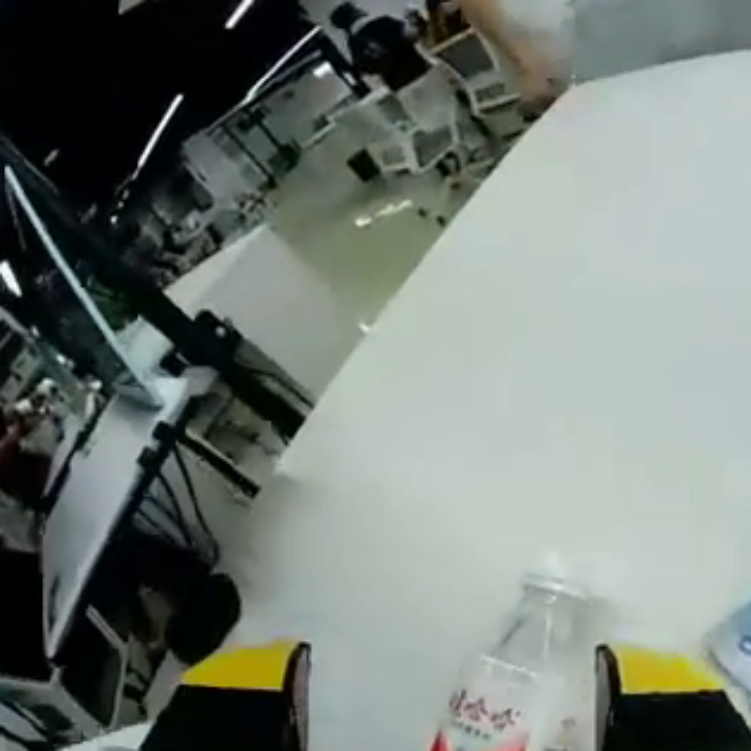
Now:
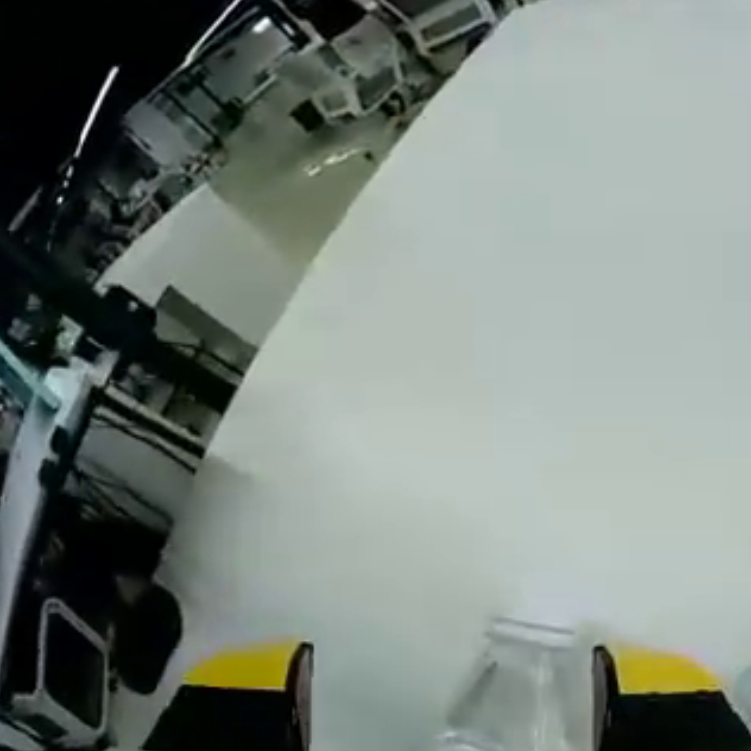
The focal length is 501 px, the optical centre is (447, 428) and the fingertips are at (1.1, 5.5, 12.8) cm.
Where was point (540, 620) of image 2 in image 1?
[562, 576]
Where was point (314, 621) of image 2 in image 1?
[357, 606]
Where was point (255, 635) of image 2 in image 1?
[309, 615]
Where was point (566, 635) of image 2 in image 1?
[582, 591]
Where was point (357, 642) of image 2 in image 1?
[392, 622]
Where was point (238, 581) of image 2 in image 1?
[294, 572]
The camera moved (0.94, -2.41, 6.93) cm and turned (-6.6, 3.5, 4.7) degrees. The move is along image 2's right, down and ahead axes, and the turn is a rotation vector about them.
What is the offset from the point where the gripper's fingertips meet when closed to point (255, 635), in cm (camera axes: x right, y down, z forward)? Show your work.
Match in image 1: (309, 615)
Lens distortion: too large to triangulate
Depth by eye ~ 28.0 cm
Right of the camera ~ -12.1 cm
Down from the camera ~ 13.1 cm
From the fingertips = (right, down, depth) - fingertips = (-12.1, 13.1, 28.0) - (1.1, 5.5, 12.8) = (-13.2, 7.6, 15.2) cm
Between the fingers? no
